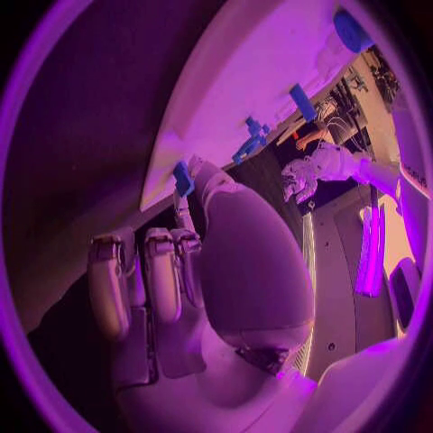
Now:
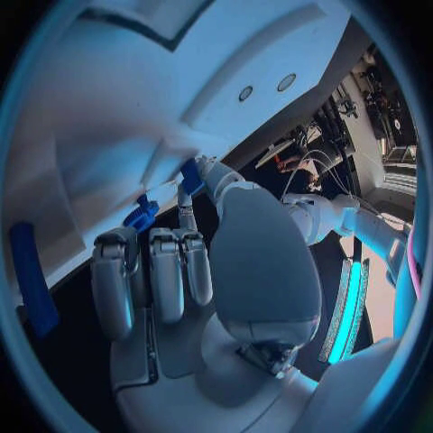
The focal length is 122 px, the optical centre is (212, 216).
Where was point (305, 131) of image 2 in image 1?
[321, 106]
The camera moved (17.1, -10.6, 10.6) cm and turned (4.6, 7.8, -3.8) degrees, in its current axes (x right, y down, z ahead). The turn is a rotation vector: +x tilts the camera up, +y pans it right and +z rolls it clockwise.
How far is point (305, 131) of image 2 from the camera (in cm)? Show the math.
Same point in image 1: (321, 106)
Lens distortion: too large to triangulate
Depth ≈ 88.0 cm
